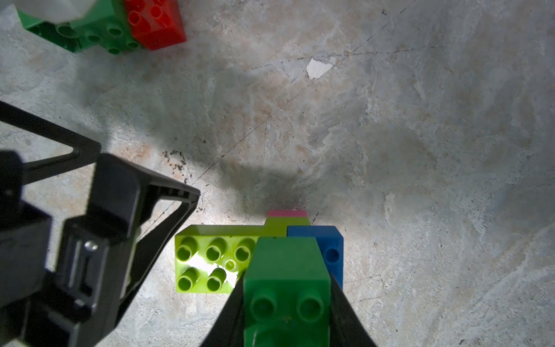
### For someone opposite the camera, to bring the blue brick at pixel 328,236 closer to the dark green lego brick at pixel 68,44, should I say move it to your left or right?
right

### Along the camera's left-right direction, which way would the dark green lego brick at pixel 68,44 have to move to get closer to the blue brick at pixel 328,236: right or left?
right

